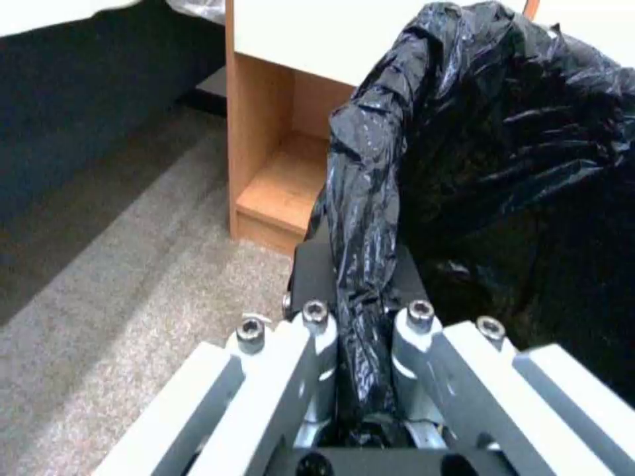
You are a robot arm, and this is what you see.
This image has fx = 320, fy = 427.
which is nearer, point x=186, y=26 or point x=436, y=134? Point x=436, y=134.
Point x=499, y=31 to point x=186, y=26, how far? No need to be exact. Approx. 54 cm.
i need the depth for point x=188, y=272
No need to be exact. Approx. 59 cm.
